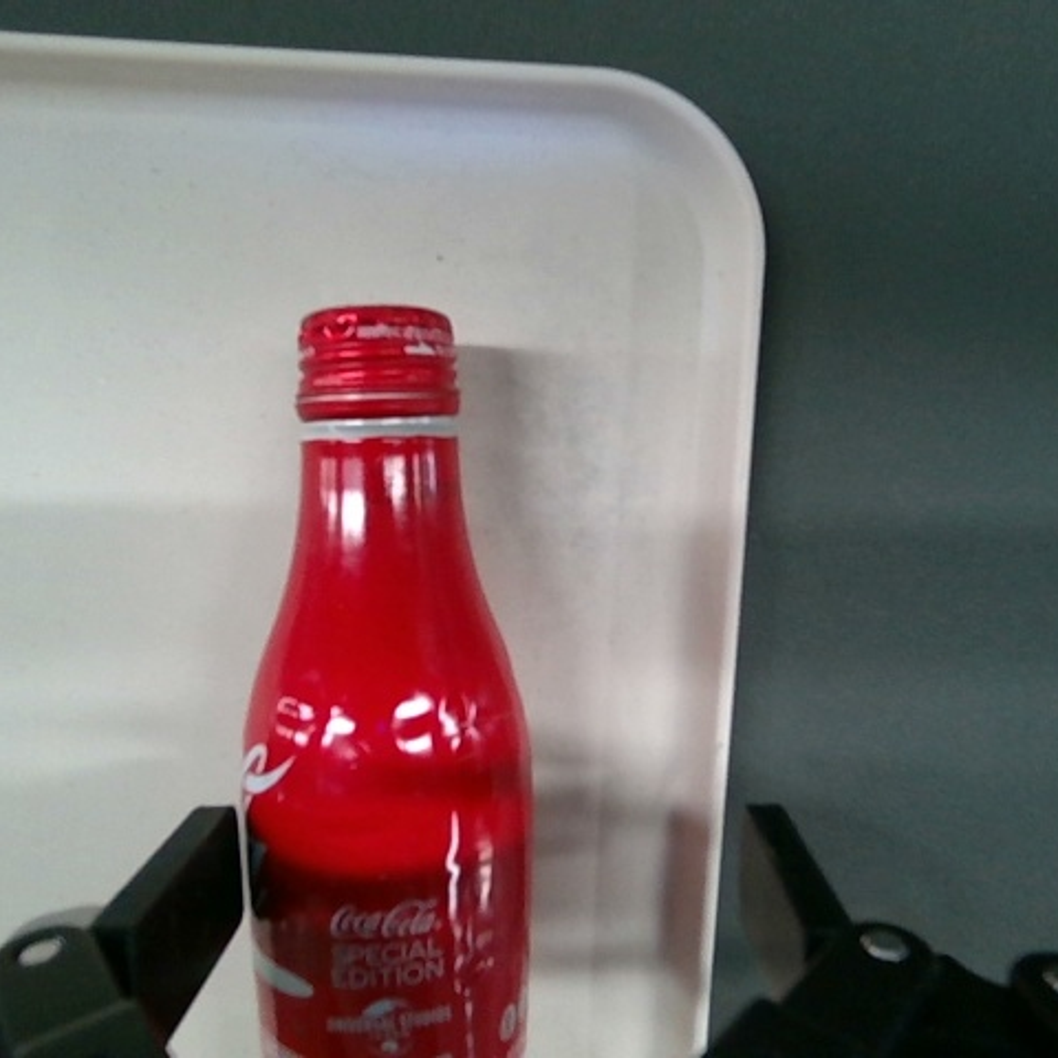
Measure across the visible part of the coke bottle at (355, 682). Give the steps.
Real size ~ 4.5 cm
Opposite edges: (256, 682), (514, 682)
Size in the image = 514 - 256 = 258 px
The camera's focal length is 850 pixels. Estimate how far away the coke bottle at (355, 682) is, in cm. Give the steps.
Distance from the camera = focal length * real size / size in the image = 850 * 4.5 / 258 = 14.8 cm
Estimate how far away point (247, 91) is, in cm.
17.9
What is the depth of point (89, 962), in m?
0.095
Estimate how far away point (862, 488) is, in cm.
19.1
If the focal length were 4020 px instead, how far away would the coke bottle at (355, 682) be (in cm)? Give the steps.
Distance from the camera = focal length * real size / size in the image = 4020 * 4.5 / 258 = 70.1 cm
